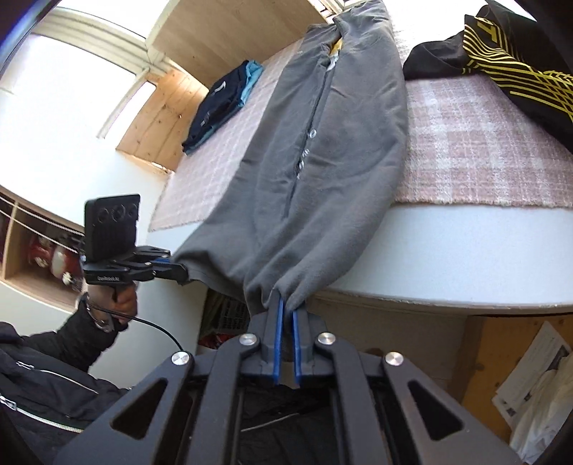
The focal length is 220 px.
Between point (313, 209) and point (384, 379), the one that comes first in depth is point (384, 379).
In this photo, of point (176, 313) and point (250, 195), the more distant one is point (176, 313).
As the crow flies, point (173, 111) to point (250, 195) is 32.3 inches.
